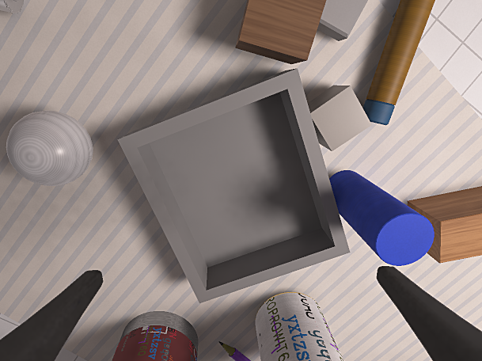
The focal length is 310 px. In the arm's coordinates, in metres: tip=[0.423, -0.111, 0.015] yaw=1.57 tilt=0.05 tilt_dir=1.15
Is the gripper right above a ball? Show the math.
Ball: at (49, 148)
Where the gripper would land: (228, 178)
Gap right in the picture ≈ -0.092 m
Gap up in the picture ≈ 0.032 m
Picture right, in the arm's axes = (cos(yaw), sin(yaw)) = (cos(1.57), sin(1.57)) = (0.001, 1.000)
Picture up, in the arm's axes = (-sin(yaw), cos(yaw)) = (-1.000, 0.001)
Move = gap right × picture right + gap up × picture up = -0.092 × (0.001, 1.000) + 0.032 × (-1.000, 0.001) = (-0.032, -0.092) m
Goal = tip + move = (0.423, -0.111) + (-0.032, -0.092) = (0.391, -0.203) m
Distance to move = √((-0.032)² + (-0.092)²) = 0.097 m
Lined up (within 0.02 m)? 0.097 ≥ 0.02, so no
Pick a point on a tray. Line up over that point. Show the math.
Tray: at (240, 186)
Where the gripper would land: (228, 178)
Gap right in the picture ≈ 0.008 m
Gap up in the picture ≈ -0.006 m
Picture right, in the arm's axes = (cos(yaw), sin(yaw)) = (cos(1.57), sin(1.57)) = (0.001, 1.000)
Picture up, in the arm's axes = (-sin(yaw), cos(yaw)) = (-1.000, 0.001)
Move = gap right × picture right + gap up × picture up = 0.008 × (0.001, 1.000) + (-0.006) × (-1.000, 0.001) = (0.006, 0.008) m
Goal = tip + move = (0.423, -0.111) + (0.006, 0.008) = (0.429, -0.103) m
Distance to move = √(0.006² + 0.008²) = 0.010 m
Lined up before the move (within 0.02 m)? 0.010 < 0.02, so yes
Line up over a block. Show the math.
Block: at (337, 116)
Where the gripper would land: (228, 178)
Gap right in the picture ≈ 0.062 m
Gap up in the picture ≈ 0.041 m
Picture right, in the arm's axes = (cos(yaw), sin(yaw)) = (cos(1.57), sin(1.57)) = (0.001, 1.000)
Picture up, in the arm's axes = (-sin(yaw), cos(yaw)) = (-1.000, 0.001)
Move = gap right × picture right + gap up × picture up = 0.062 × (0.001, 1.000) + 0.041 × (-1.000, 0.001) = (-0.041, 0.062) m
Goal = tip + move = (0.423, -0.111) + (-0.041, 0.062) = (0.382, -0.049) m
Distance to move = √((-0.041)² + 0.062²) = 0.074 m
Lined up before the move (within 0.02 m)? 0.074 ≥ 0.02, so no
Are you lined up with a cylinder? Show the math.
Cylinder: at (381, 219)
Where the gripper would land: (228, 178)
Gap right in the picture ≈ 0.070 m
Gap up in the picture ≈ -0.002 m
Picture right, in the arm's axes = (cos(yaw), sin(yaw)) = (cos(1.57), sin(1.57)) = (0.001, 1.000)
Picture up, in the arm's axes = (-sin(yaw), cos(yaw)) = (-1.000, 0.001)
Move = gap right × picture right + gap up × picture up = 0.070 × (0.001, 1.000) + (-0.002) × (-1.000, 0.001) = (0.002, 0.070) m
Goal = tip + move = (0.423, -0.111) + (0.002, 0.070) = (0.425, -0.041) m
Distance to move = √(0.002² + 0.070²) = 0.070 m
Lined up (within 0.02 m)? 0.070 ≥ 0.02, so no
